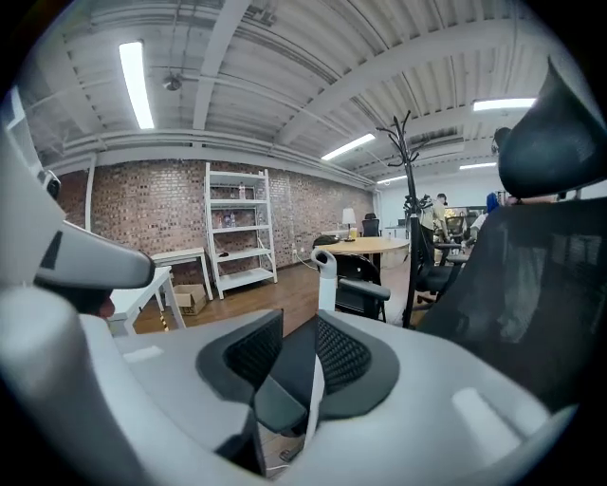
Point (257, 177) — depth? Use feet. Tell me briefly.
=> Around 7.1 feet.
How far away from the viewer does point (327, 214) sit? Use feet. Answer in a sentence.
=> It's about 13.1 feet away.
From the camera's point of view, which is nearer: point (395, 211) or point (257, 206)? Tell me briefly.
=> point (257, 206)
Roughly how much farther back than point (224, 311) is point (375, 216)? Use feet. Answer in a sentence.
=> My estimate is 7.9 feet.
